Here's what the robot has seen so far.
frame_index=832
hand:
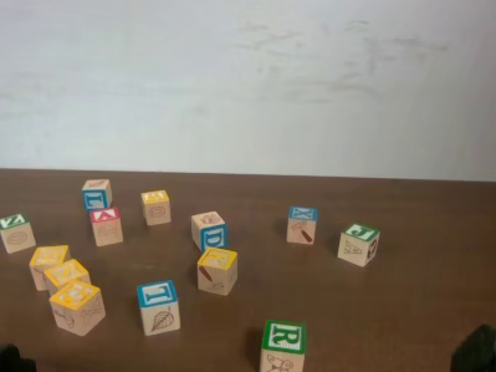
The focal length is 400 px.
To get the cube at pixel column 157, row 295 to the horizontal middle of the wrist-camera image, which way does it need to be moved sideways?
Right.
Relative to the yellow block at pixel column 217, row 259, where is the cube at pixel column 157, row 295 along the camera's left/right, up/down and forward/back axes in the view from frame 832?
Left: 50mm; down: 26mm; back: 45mm.
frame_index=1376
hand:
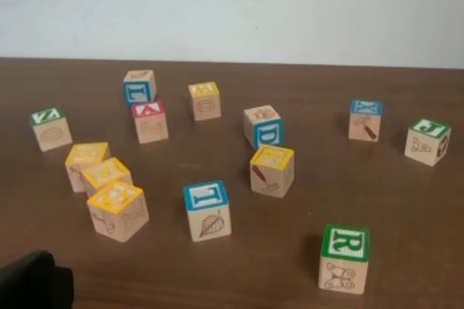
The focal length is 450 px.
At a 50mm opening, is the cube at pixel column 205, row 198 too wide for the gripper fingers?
No.
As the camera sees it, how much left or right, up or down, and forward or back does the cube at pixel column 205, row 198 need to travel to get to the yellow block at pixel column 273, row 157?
Right: 50mm; up: 26mm; forward: 48mm.
